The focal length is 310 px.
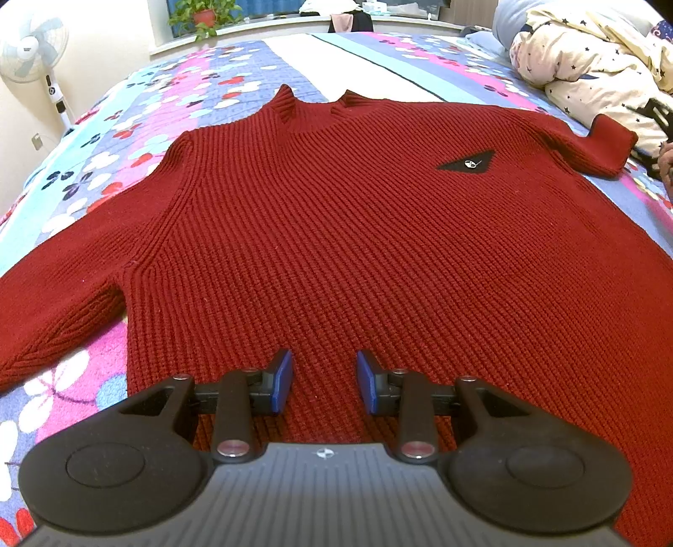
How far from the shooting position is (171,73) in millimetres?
718

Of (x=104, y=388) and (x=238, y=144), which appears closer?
(x=104, y=388)

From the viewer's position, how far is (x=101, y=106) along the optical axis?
23.40 inches

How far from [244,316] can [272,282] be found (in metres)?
0.027

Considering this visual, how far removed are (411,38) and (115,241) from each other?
53.15 inches

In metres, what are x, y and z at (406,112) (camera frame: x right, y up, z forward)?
(0.090, 0.191, 0.310)

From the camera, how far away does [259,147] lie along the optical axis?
0.885 feet

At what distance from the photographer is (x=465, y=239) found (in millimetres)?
208

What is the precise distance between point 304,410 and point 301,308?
57 mm

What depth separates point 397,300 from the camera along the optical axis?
0.177m

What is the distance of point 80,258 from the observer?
20.4 cm

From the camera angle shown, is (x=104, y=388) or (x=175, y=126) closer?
(x=104, y=388)

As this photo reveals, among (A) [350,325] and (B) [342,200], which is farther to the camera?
(B) [342,200]

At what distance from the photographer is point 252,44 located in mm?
914

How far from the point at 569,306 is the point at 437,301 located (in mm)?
102

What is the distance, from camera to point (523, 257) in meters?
0.196

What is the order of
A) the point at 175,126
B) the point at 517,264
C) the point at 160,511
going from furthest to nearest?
the point at 175,126 → the point at 517,264 → the point at 160,511

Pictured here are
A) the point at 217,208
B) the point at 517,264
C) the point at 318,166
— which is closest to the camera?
the point at 517,264

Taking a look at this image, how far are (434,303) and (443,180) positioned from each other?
0.136 m

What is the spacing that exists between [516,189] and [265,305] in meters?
0.249

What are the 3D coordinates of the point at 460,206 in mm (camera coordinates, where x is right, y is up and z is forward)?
(107, 60, 231)

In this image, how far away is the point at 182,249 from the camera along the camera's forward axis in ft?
0.660

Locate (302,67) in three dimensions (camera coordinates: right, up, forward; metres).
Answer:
(-0.058, 0.494, 0.598)
